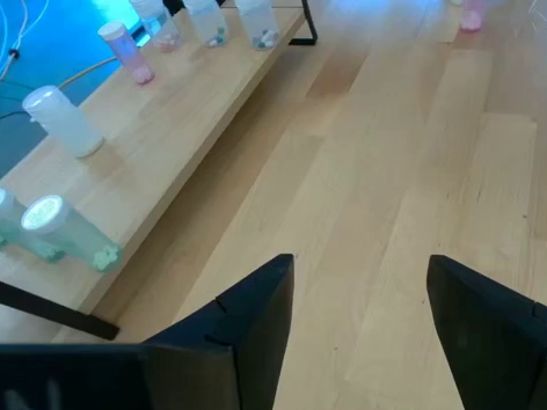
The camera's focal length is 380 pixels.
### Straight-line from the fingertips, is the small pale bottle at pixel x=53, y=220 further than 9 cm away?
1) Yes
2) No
1)

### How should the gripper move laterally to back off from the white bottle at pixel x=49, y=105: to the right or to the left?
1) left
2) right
2)

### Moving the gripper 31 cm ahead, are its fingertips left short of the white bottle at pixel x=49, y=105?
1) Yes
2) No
2)

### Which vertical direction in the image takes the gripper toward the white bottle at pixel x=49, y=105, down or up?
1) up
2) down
1)

